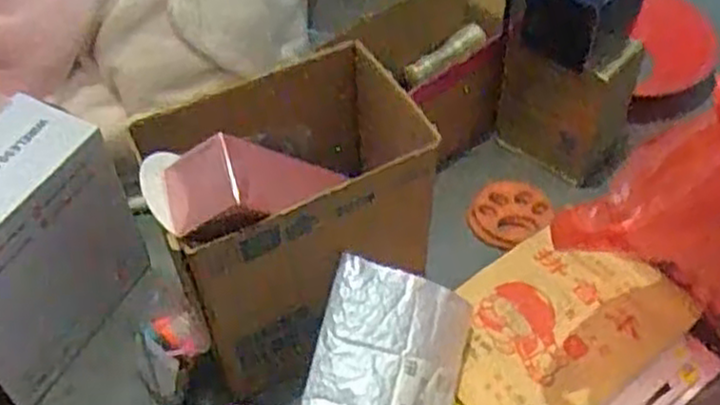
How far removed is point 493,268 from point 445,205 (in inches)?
4.89

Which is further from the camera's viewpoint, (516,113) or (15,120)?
(516,113)

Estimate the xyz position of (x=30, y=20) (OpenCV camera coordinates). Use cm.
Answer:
(-26.0, -14.4, 58.0)

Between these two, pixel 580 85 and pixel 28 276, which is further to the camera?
pixel 580 85

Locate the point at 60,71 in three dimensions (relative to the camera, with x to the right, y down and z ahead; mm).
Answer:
(-243, -106, 599)

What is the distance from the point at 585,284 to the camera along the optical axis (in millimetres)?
578

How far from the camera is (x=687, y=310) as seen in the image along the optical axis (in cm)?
55.5

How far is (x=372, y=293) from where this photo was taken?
482 mm

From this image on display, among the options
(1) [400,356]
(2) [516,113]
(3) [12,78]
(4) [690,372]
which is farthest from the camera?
(2) [516,113]

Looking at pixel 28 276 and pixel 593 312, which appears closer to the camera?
pixel 28 276

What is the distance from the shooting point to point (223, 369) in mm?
528

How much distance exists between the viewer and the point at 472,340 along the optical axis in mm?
549

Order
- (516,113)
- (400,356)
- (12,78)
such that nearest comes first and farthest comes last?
(400,356)
(12,78)
(516,113)

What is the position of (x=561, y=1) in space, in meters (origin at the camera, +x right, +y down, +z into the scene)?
(0.163, -0.163, 0.603)

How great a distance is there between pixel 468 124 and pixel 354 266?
0.781ft

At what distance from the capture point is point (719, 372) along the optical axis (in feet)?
1.804

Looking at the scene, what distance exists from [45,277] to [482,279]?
0.317m

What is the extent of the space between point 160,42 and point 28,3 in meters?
0.103

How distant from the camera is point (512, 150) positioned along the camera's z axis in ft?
2.248

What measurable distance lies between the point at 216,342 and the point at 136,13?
267 mm

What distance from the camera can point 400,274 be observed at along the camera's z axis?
1.601ft

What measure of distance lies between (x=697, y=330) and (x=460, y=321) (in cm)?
18.2

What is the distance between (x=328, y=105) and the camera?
0.518 m
